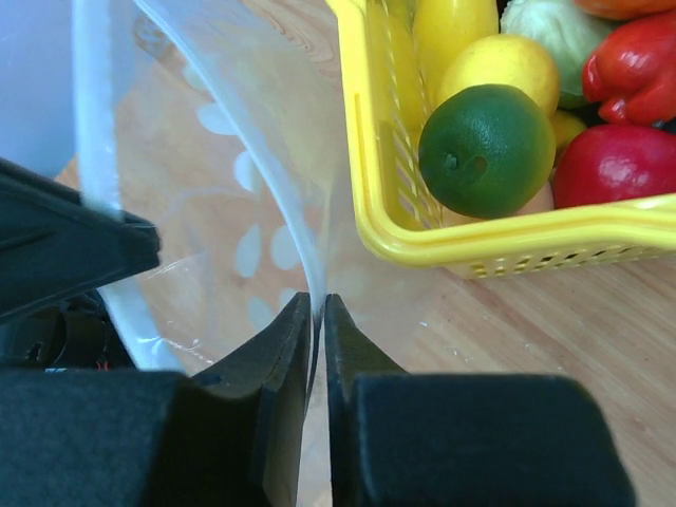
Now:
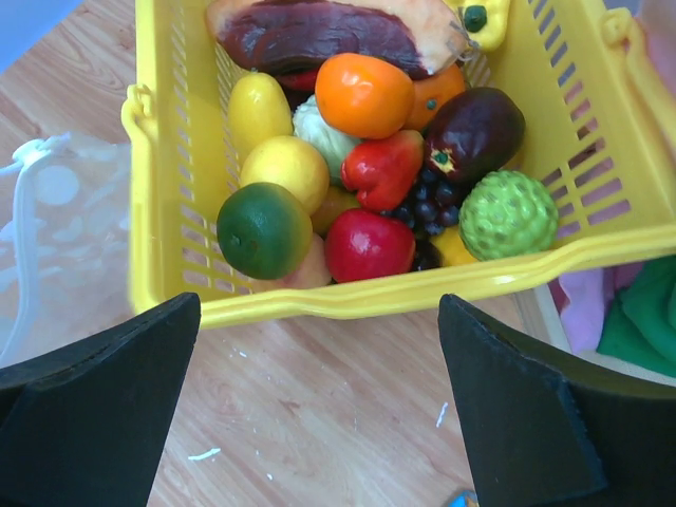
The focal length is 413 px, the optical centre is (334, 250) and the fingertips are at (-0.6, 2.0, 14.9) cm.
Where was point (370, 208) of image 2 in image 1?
[632, 121]
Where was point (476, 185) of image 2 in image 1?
out of view
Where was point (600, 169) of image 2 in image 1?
out of view
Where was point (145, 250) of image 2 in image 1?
[370, 153]
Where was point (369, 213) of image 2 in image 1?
[631, 128]
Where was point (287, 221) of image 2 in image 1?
[532, 126]
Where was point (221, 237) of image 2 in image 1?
[425, 162]
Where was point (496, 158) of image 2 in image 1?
out of view
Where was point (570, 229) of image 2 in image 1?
out of view
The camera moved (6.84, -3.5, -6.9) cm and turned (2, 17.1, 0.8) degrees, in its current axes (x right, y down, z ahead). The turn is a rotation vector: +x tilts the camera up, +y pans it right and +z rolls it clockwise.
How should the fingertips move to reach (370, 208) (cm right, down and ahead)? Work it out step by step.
In image 1: (632, 121)
Lens distortion: small
Without the rotation = (632, 121) rotated by (-2, -17.1, -0.8) degrees = (471, 151)
Parallax in x = 471 - 370 = 101 px
Pixels from centre = 471 - 334 = 137 px
Depth = (focal length * move right - pixels from centre * move ahead) / parallax = (413 * 6.84 - 137 * (-6.9)) / 101 = (2824.92 - (-945.3)) / 101 = 3770.22 / 101 = 37.3 cm
Right of the camera = (x - centre x) * depth / focal length = (370 - 334) * 37.3 / 413 = 3.3 cm
Down from the camera = (y - centre y) * depth / focal length = (208 - 250) * 37.3 / 413 = -3.8 cm
From the fingertips = (right, down, depth) - fingertips = (3.3, -3.8, 37.3) - (-0.6, 2.0, 14.9) = (3.9, -5.8, 22.4) cm
If I closed now, would that point be between the fingertips? no
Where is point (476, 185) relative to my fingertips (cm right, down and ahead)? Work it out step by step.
In image 1: out of view, so can't triangulate
Depth by eye ≈ 33.8 cm
Right of the camera = (x - centre x) * depth / focal length = (476 - 334) * 33.8 / 413 = 11.6 cm
Down from the camera = (y - centre y) * depth / focal length = (185 - 250) * 33.8 / 413 = -5.3 cm
From the fingertips = (right, down, depth) - fingertips = (11.6, -5.3, 33.8) - (-0.6, 2.0, 14.9) = (12.2, -7.3, 18.9) cm
If I closed now, would that point be between the fingertips? no
